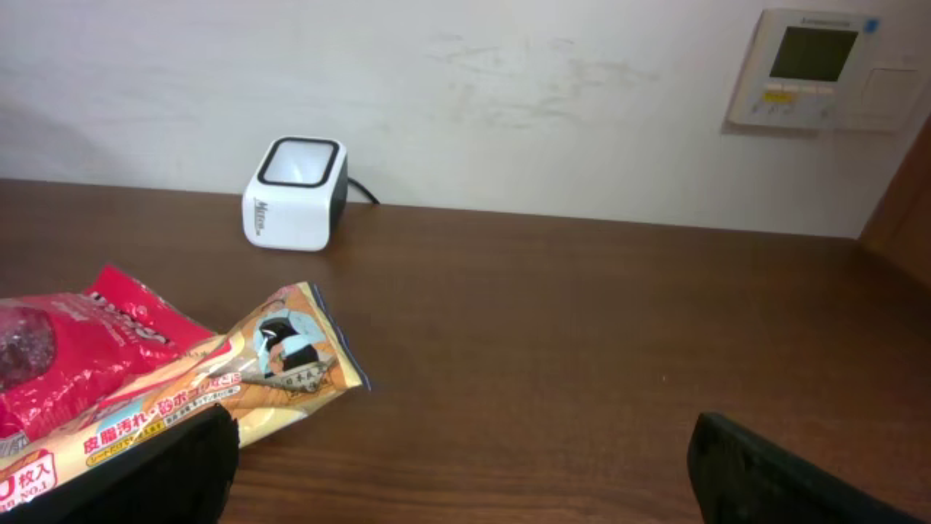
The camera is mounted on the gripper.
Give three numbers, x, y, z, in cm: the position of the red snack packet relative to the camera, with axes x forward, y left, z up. [27.9, 22.5, -4.8]
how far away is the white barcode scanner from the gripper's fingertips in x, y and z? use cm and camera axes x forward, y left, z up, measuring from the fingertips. [39.6, 16.9, 11.4]
